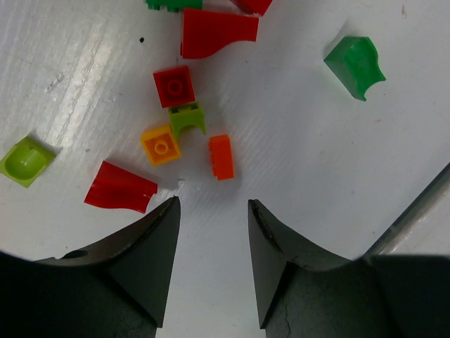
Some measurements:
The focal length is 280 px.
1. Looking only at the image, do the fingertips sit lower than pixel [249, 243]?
no
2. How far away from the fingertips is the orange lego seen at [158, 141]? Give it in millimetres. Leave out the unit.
44
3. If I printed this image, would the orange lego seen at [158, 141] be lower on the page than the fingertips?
no
